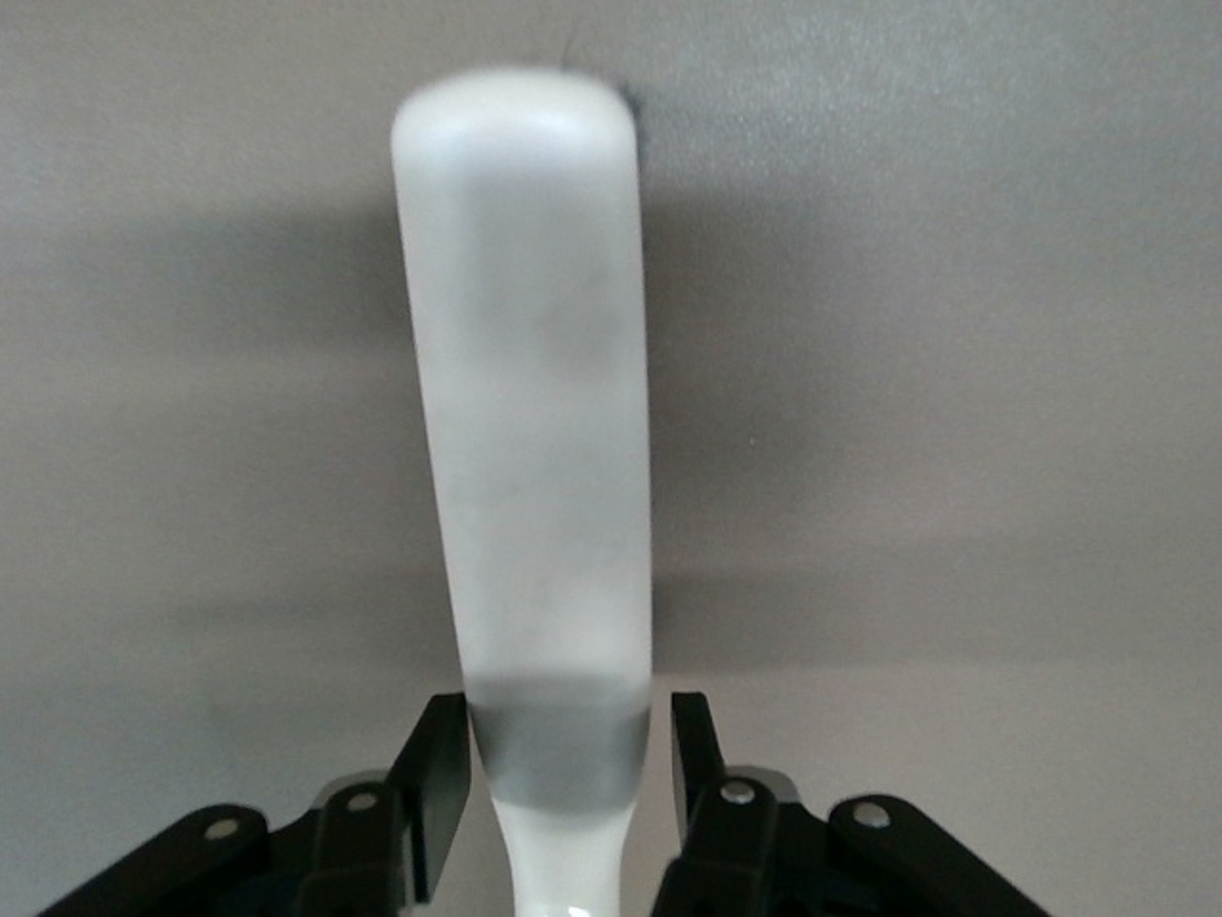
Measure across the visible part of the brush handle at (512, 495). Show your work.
Physical span ≈ 4.0 cm
Endpoints: (439, 499), (648, 489)
Span in the image = sqrt((648 - 439)^2 + (499 - 489)^2) = 209 px
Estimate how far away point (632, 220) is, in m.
0.13
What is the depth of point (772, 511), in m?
0.18
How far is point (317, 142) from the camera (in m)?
0.15
